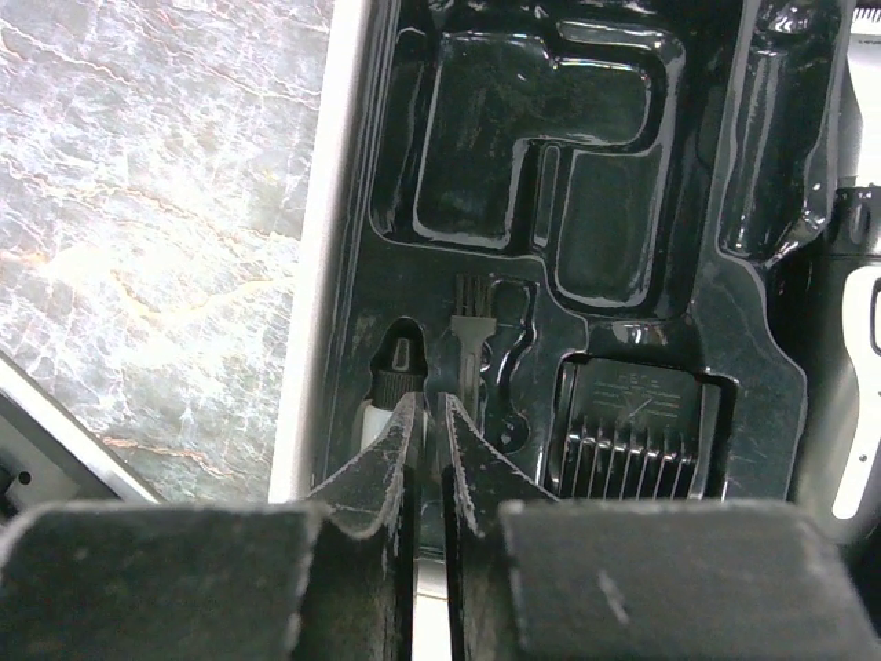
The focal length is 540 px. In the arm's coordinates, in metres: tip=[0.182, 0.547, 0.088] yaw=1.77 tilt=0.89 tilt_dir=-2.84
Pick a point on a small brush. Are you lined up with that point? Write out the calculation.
Small brush: at (472, 322)
Spot straight below the gripper: (438, 400)
Error right in the image ≈ 0.011 m
Error up in the image ≈ 0.023 m
Image right, in the arm's axes = (cos(yaw), sin(yaw)) = (cos(1.77), sin(1.77)) = (-0.198, 0.980)
Image up, in the arm's axes = (-sin(yaw), cos(yaw)) = (-0.980, -0.198)
Move = error right * image right + error up * image up = 0.011 * (-0.198, 0.980) + 0.023 * (-0.980, -0.198) = (-0.025, 0.006) m
New position = tip + move = (0.182, 0.547) + (-0.025, 0.006) = (0.157, 0.553) m
Length of the move = sqrt((-0.025)^2 + 0.006^2) = 0.026 m
Lined up (within 0.02 m)? 0.026 >= 0.02, so no
